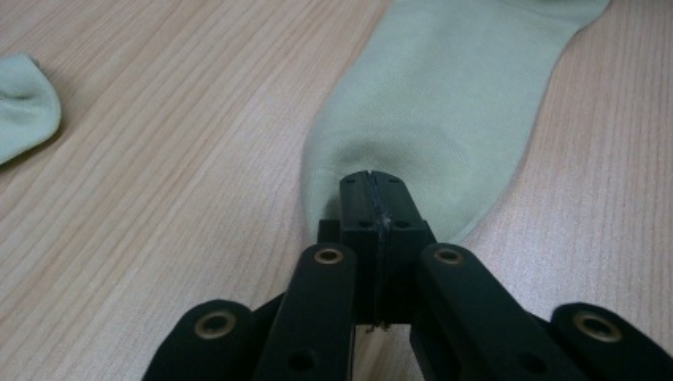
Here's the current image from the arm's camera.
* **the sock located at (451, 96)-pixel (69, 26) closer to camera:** sock located at (451, 96)
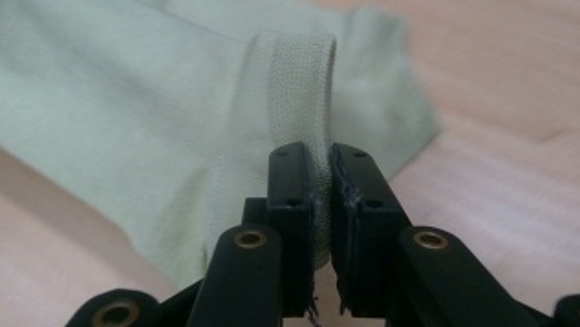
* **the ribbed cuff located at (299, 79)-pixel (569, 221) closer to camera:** ribbed cuff located at (299, 79)
